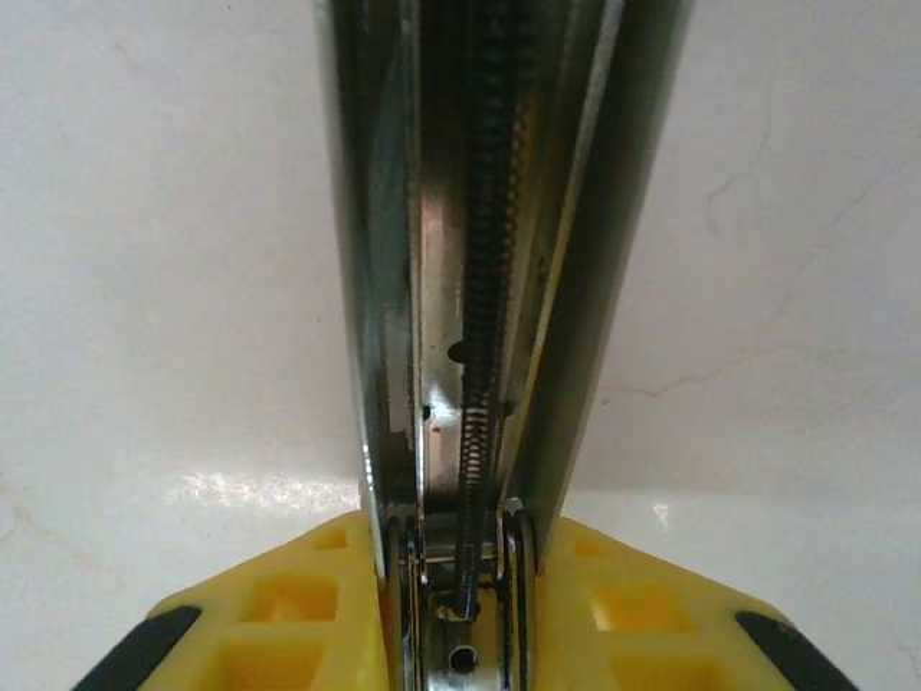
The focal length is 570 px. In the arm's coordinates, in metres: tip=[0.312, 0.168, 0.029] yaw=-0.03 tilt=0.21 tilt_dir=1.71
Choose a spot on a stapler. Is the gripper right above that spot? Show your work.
Stapler: pixel (494, 123)
Going straight down, the gripper lands at: (465, 547)
Error right in the picture ≈ 0.003 m
Error up in the picture ≈ 0.063 m
Picture right, in the arm's axes = (cos(yaw), sin(yaw)) = (cos(-0.03), sin(-0.03)) = (1.000, -0.030)
Picture up, in the arm's axes = (-sin(yaw), cos(yaw)) = (0.030, 1.000)
Move = error right × picture right + error up × picture up = 0.003 × (1.000, -0.030) + 0.063 × (0.030, 1.000) = (0.005, 0.063) m
Goal = tip + move = (0.312, 0.168) + (0.005, 0.063) = (0.317, 0.231) m
Distance to move = √(0.005² + 0.063²) = 0.063 m
Lined up (within 0.02 m)? 0.063 ≥ 0.02, so no
